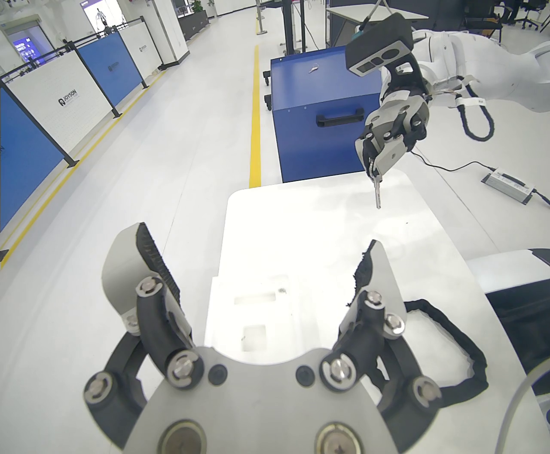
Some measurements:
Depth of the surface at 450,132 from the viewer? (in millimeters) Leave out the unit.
1669

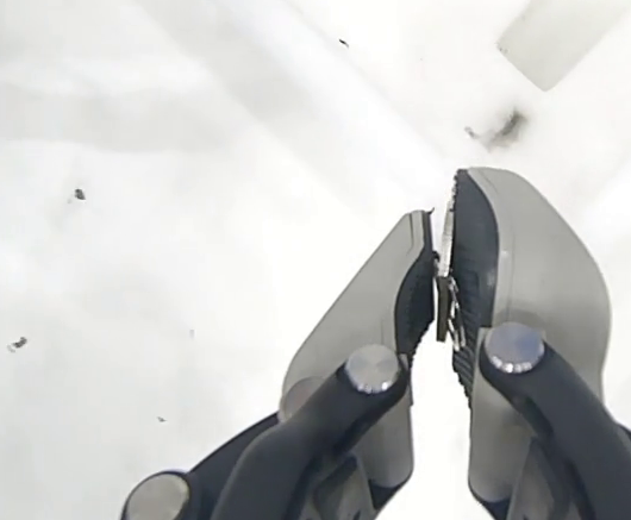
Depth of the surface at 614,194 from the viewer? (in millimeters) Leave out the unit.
157

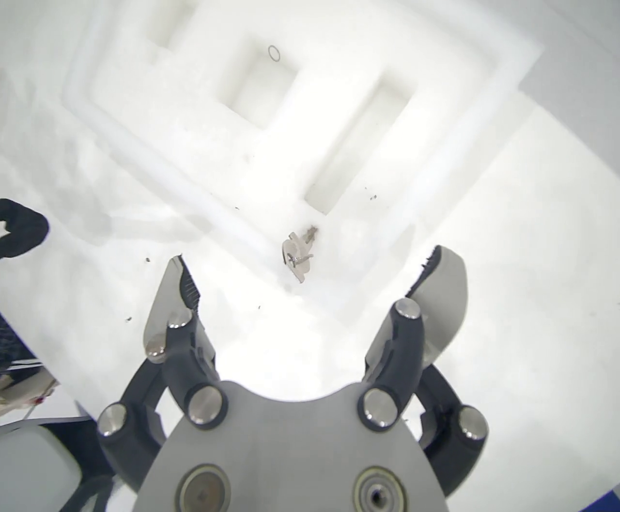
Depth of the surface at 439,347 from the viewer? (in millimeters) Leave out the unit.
78

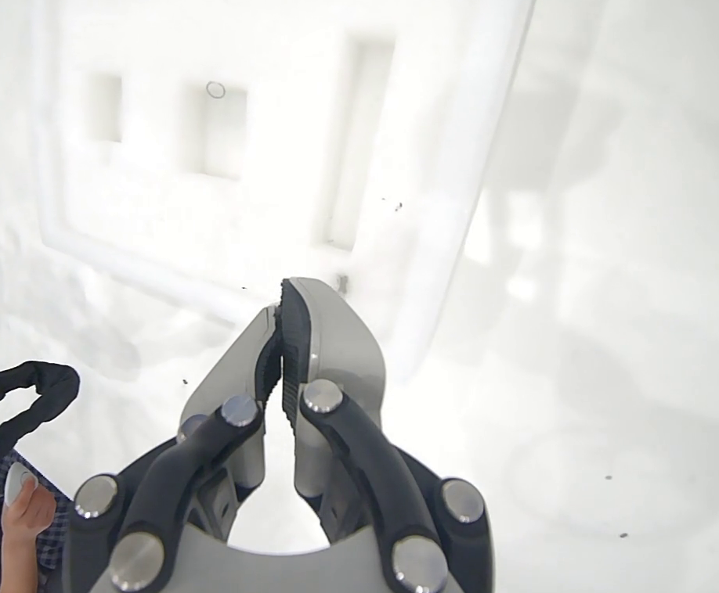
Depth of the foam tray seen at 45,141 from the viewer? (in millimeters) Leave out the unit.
234

